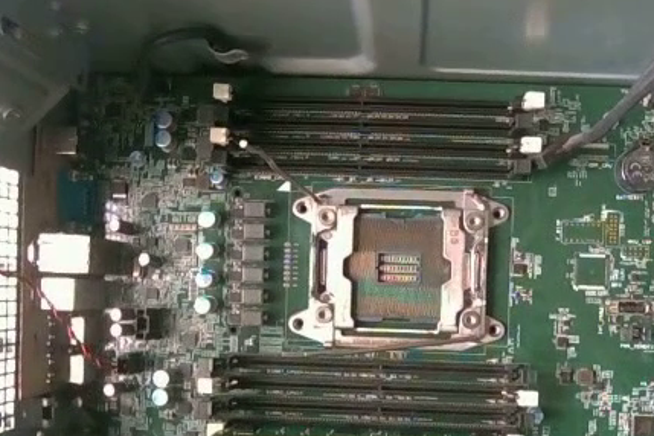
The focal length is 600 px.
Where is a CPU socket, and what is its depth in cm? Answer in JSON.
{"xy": [400, 256], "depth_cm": 28.9}
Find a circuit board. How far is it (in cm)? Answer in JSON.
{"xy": [331, 363], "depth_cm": 28.9}
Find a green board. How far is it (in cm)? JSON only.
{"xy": [583, 246], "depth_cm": 28.9}
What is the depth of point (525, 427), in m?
0.273
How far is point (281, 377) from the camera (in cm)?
29.1
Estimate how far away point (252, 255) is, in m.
0.287
